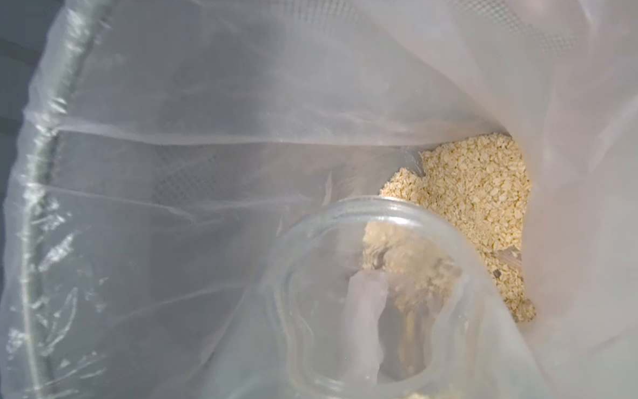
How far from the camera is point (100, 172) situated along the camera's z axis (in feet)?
0.469

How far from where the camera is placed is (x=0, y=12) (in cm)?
33.7

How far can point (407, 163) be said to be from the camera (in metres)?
0.347

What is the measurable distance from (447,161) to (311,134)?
18.2 centimetres

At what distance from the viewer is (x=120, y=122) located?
0.140m

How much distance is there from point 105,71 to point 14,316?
0.080 meters

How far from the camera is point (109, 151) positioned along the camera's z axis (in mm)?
142

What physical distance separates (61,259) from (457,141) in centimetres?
30.0

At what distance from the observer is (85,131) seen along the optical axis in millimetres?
133

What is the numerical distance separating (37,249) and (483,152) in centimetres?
31.5

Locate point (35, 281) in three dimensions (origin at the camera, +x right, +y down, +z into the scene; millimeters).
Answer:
(-92, 26, 133)

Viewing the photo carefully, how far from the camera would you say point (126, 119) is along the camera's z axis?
14.0 cm

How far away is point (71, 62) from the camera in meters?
0.120

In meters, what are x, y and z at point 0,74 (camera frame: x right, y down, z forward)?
(-0.252, -0.092, 0.341)

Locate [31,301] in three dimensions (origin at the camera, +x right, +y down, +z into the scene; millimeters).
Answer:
(-93, 32, 132)

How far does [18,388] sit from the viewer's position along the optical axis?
0.435 ft
